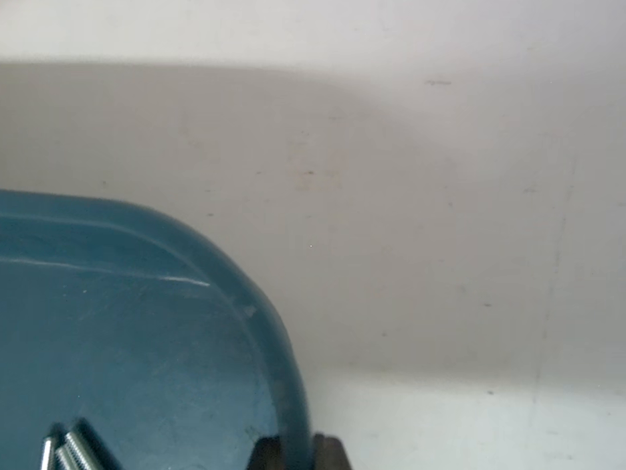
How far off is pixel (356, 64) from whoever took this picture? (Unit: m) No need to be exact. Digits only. 0.16
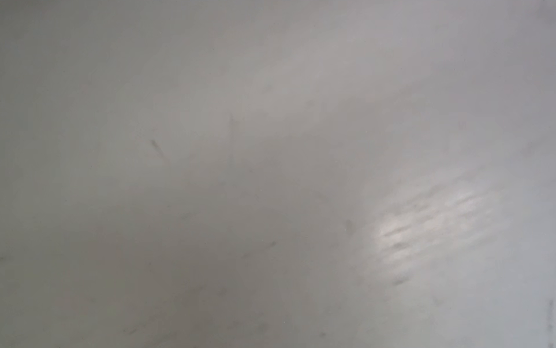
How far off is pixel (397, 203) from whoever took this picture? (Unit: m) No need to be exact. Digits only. 0.08
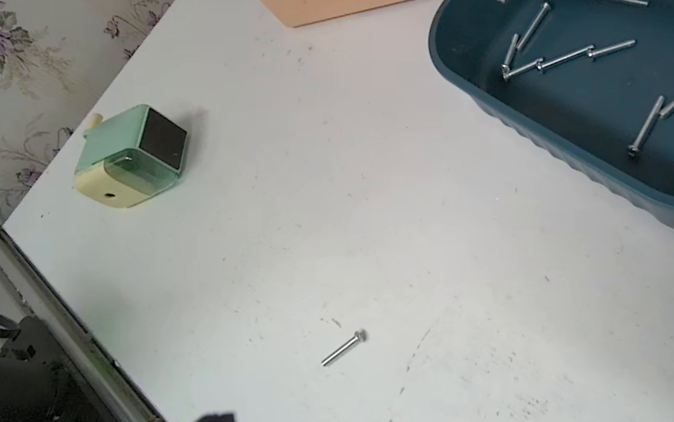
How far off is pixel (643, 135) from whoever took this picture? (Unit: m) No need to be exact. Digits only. 0.29
